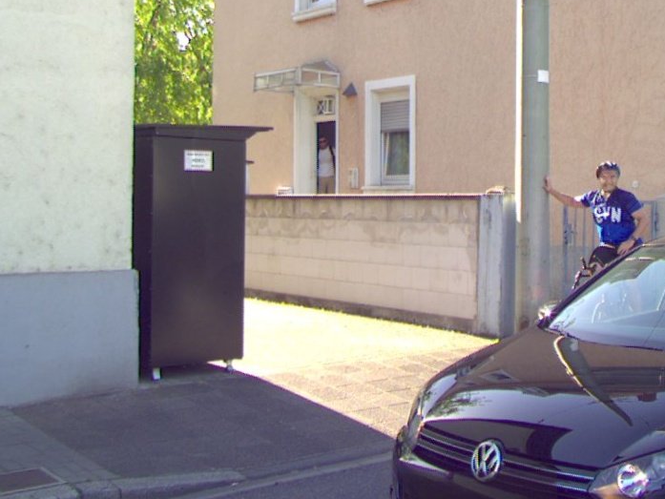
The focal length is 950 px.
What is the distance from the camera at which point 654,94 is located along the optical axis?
12.2 m

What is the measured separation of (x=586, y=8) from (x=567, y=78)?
98 cm

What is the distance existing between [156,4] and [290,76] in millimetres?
13030

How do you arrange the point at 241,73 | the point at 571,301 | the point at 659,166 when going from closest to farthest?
the point at 571,301
the point at 659,166
the point at 241,73

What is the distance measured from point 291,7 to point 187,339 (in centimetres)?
1224

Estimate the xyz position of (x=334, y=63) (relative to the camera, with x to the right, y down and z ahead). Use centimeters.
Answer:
(3, -333, 1749)

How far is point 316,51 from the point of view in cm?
1799

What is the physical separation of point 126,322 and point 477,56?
9.06 metres

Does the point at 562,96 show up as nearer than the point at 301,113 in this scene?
Yes

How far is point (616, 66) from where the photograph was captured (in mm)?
12681

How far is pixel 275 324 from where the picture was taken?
10501 millimetres

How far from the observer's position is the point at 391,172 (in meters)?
16.7

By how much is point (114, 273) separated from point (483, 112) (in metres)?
8.75

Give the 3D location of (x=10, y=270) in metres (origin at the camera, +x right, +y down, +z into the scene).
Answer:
(-2.24, 0.14, 6.72)

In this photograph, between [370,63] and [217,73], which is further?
[217,73]

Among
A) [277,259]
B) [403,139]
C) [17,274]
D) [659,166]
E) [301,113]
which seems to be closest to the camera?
[17,274]

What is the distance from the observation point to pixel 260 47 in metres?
19.5

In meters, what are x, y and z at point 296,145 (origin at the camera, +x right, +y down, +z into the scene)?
(-0.71, -1.97, 18.58)

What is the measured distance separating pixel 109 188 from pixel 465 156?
876 cm

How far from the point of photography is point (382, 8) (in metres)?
16.5

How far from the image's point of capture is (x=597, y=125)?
42.5ft

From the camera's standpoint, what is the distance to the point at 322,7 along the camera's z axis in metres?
17.7

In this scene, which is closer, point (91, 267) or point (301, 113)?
point (91, 267)
